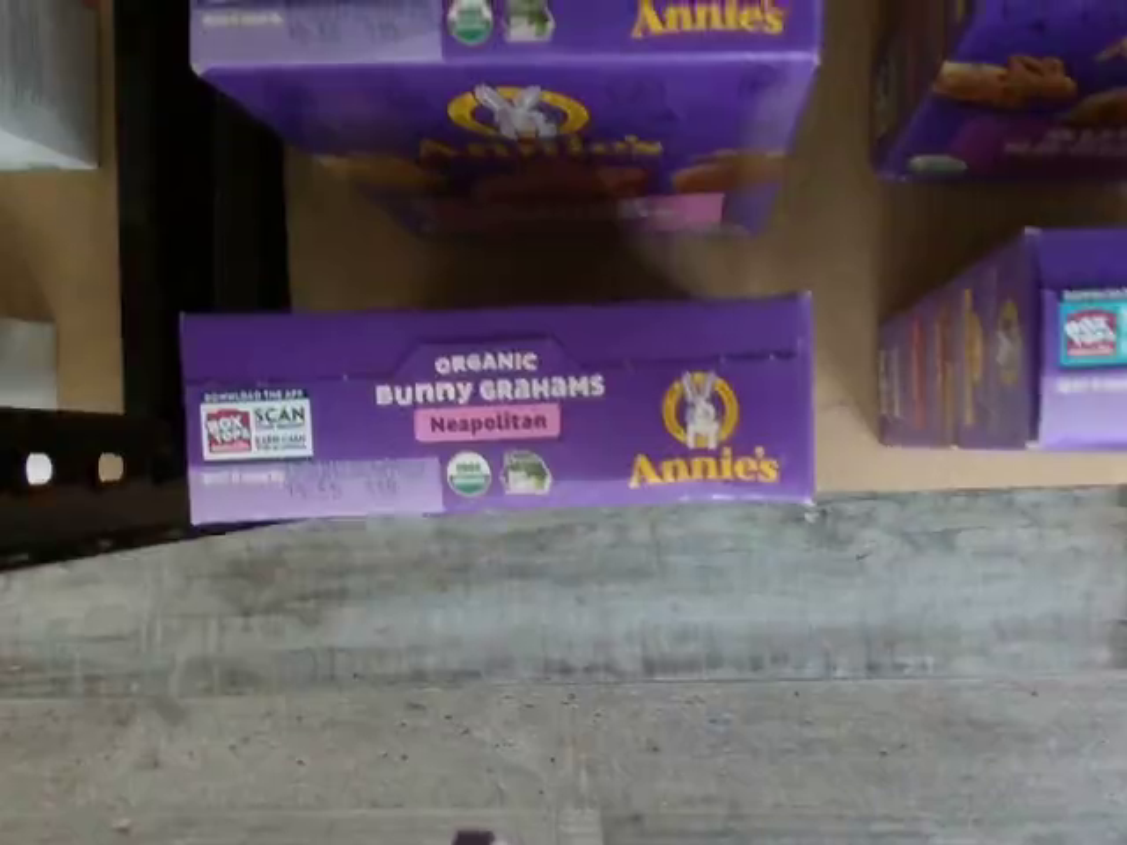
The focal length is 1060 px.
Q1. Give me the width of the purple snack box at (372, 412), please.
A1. 1.7 in

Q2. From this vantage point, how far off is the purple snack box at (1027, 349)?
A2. 8.7 in

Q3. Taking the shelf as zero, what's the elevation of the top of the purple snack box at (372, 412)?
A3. 8.0 in

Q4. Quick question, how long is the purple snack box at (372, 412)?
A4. 5.3 in

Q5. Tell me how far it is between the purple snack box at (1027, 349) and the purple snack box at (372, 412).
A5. 5.4 in

